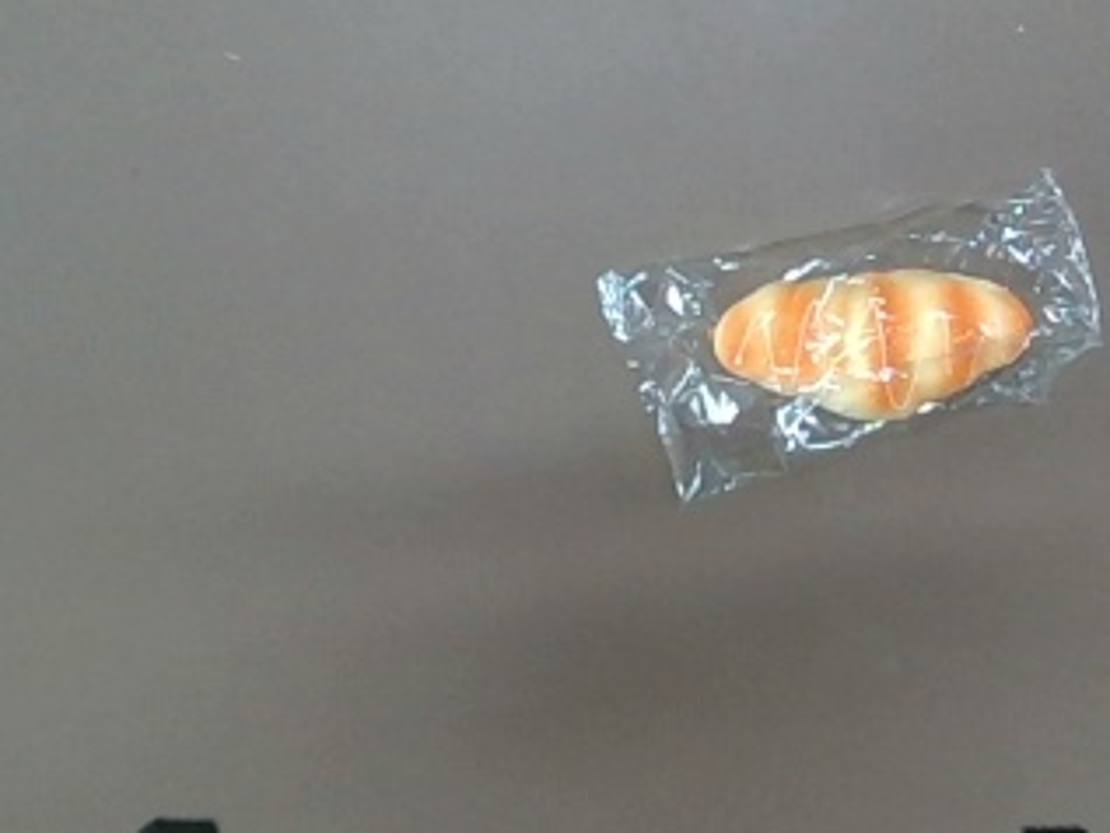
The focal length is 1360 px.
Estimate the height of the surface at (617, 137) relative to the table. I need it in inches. 0.0
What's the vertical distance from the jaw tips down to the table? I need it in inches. 17.1
